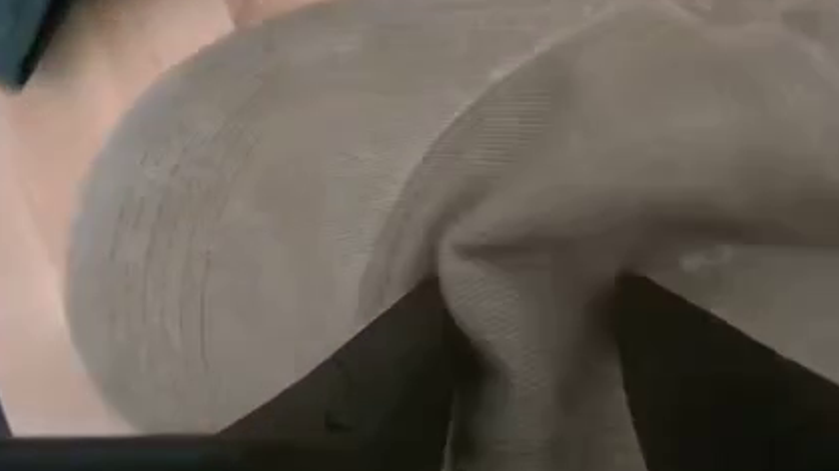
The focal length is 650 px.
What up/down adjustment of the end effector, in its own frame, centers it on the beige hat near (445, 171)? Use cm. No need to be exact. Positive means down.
-2
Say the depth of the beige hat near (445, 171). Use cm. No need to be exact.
12
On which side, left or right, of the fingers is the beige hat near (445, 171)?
left
